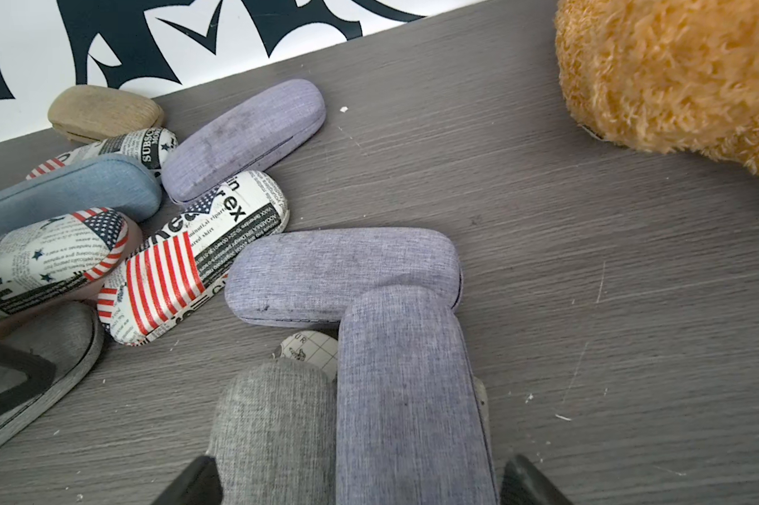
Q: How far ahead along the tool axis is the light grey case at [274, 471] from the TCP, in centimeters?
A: 3.8 centimeters.
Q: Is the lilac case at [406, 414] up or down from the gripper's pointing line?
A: Down.
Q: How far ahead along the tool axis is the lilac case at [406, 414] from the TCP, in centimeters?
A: 4.9 centimeters.
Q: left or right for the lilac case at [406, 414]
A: Right.
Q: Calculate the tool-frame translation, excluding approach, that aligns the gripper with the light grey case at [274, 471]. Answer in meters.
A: Left 0.038 meters, then down 0.054 meters.
